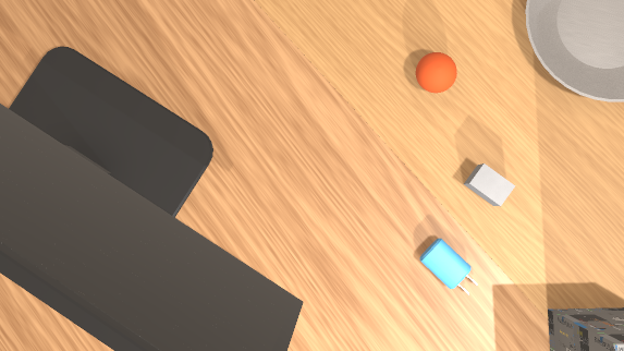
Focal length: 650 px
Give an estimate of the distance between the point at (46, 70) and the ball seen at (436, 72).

42.1 centimetres.

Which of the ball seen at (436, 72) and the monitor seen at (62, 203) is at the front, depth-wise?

The monitor.

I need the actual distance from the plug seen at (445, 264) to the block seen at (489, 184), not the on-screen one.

9.3 centimetres.

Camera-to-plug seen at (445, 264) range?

67.3 centimetres.

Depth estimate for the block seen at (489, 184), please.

66.2 centimetres.

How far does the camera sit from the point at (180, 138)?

70.0 centimetres.

